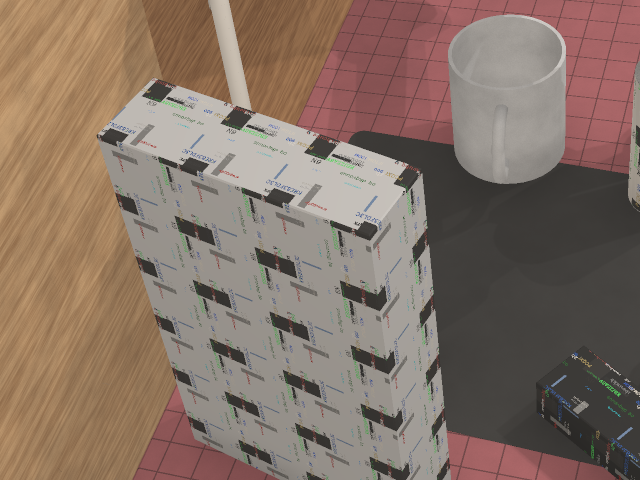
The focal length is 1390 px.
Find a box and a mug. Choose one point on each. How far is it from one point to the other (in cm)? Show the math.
Box: pixel (284, 287), depth ≈ 78.0 cm
Mug: pixel (509, 116), depth ≈ 107.5 cm
Offset across the image ≈ 20.6 cm
Depth offset = 107.5 - 78.0 = 29.5 cm
Total distance = √(offset across the image² + depth offset²) = √(20.6² + 29.5²) = 36.0 cm
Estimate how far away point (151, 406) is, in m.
1.697
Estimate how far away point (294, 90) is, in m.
2.338
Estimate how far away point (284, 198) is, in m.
0.725
